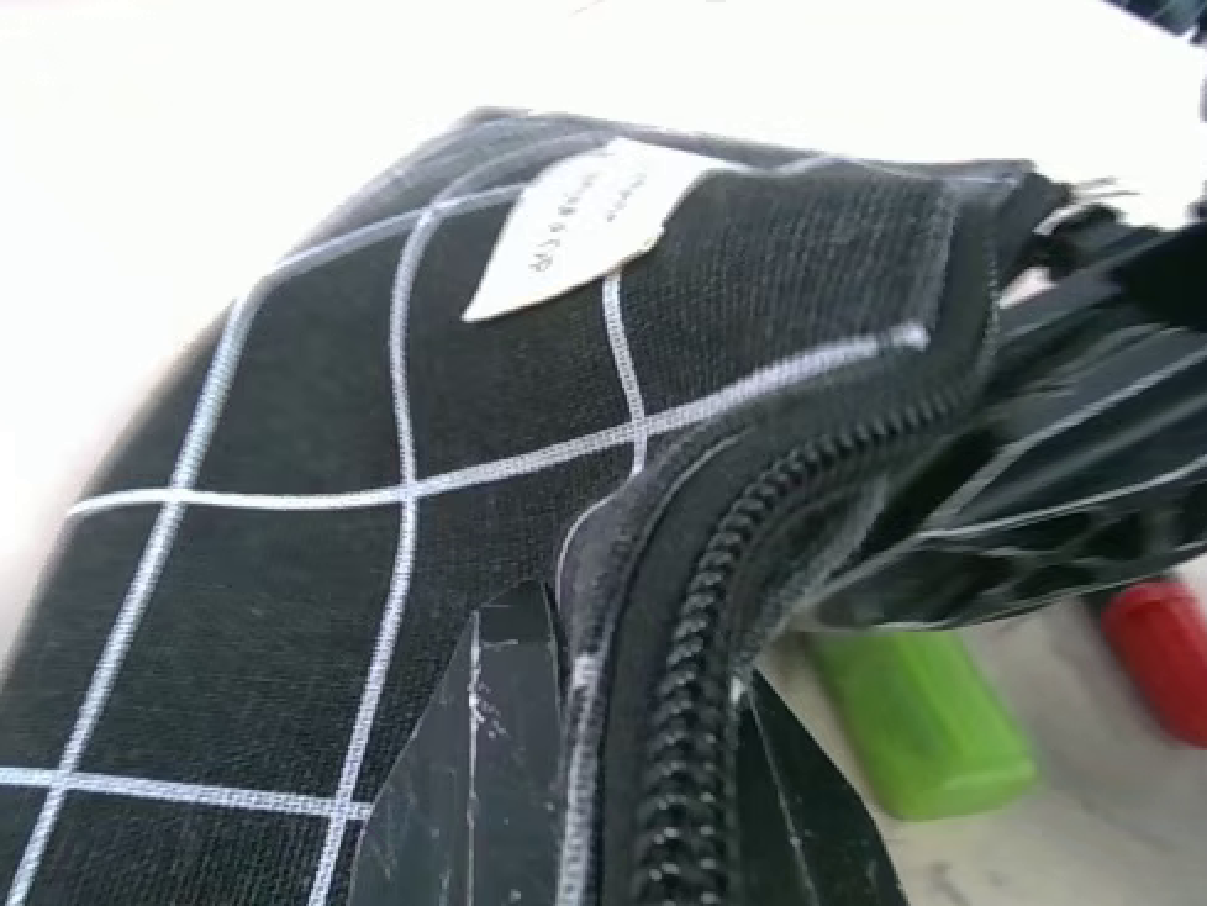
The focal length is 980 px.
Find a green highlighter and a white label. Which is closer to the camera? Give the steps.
Green highlighter: pixel (941, 749), depth ≈ 16.6 cm
White label: pixel (596, 208), depth ≈ 12.3 cm
Depths: 12.3 < 16.6
Closer to the camera: white label
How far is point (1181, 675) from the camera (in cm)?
19.1
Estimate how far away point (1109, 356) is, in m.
0.110
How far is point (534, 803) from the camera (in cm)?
6.4
